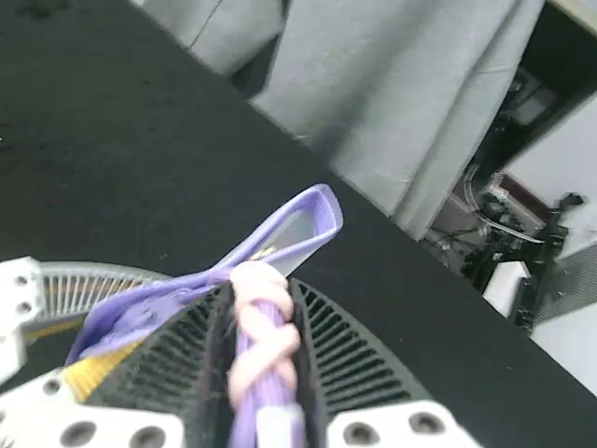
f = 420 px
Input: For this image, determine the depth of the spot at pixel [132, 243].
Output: Around 15.4 inches.
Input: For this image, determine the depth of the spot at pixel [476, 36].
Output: Around 18.3 inches.
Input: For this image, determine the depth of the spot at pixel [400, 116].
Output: Around 21.1 inches.
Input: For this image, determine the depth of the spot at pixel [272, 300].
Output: Around 4.8 inches.
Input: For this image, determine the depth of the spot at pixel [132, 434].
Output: Around 2.8 inches.
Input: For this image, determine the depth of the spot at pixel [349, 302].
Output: Around 16.7 inches.
